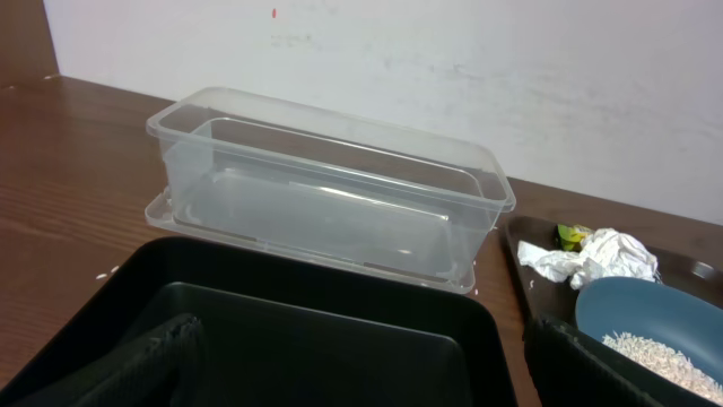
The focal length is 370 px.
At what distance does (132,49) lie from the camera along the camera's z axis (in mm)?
569

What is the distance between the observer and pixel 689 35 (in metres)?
0.492

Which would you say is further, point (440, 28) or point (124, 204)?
point (440, 28)

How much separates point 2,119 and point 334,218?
455mm

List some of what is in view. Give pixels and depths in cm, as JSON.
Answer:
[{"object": "black tray", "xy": [329, 340], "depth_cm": 27.8}, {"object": "wall", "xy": [452, 68], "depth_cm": 54.0}]

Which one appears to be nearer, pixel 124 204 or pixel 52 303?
pixel 52 303

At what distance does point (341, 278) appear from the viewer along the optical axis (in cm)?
28.6

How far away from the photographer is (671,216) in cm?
61.1

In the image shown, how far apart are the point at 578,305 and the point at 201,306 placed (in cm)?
30.6

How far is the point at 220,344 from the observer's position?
0.843ft

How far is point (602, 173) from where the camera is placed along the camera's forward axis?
0.604 metres

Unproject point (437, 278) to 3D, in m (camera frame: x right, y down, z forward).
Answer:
(0.071, 0.072, 0.357)

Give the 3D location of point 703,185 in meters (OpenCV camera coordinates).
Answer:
(0.559, -0.031, 0.599)

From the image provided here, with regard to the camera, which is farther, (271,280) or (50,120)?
(50,120)

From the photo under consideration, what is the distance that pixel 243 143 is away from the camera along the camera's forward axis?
0.418m

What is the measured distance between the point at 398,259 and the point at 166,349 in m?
0.287

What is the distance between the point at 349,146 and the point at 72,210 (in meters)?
0.278

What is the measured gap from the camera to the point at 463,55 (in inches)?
20.86
